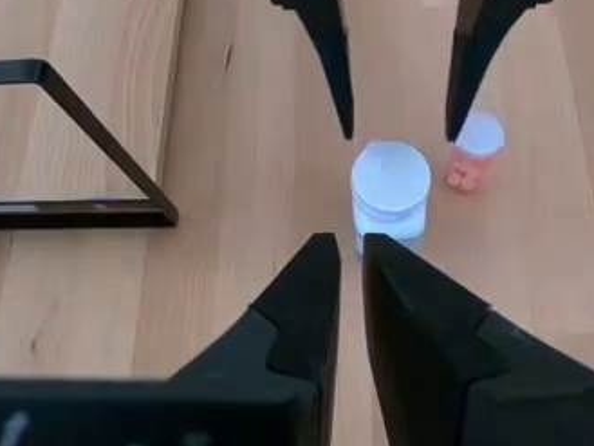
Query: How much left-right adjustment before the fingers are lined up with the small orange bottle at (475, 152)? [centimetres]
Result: I'd say 8.7 centimetres to the right.
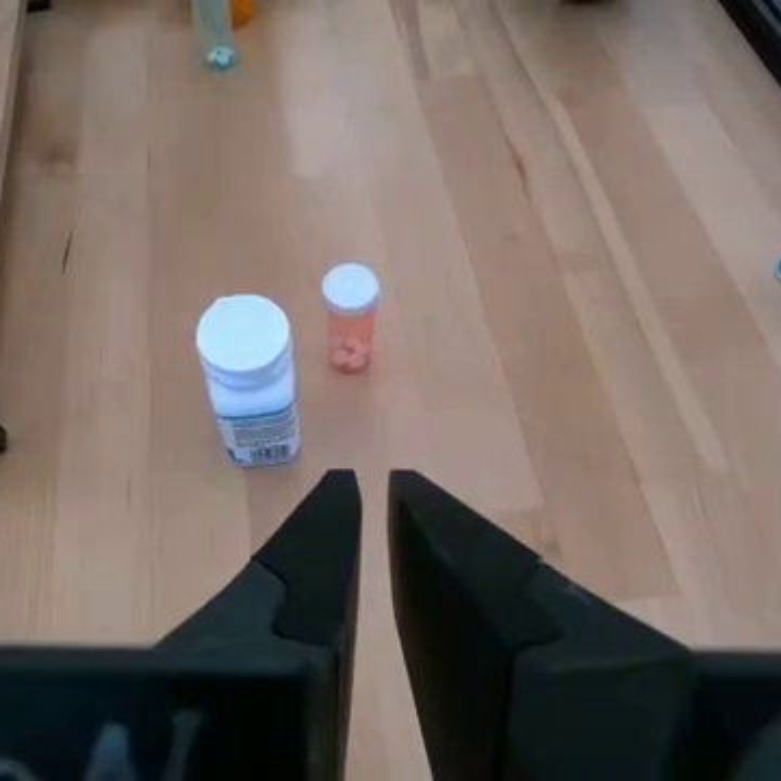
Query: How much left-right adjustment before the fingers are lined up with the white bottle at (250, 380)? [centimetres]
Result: I'd say 3.3 centimetres to the left.
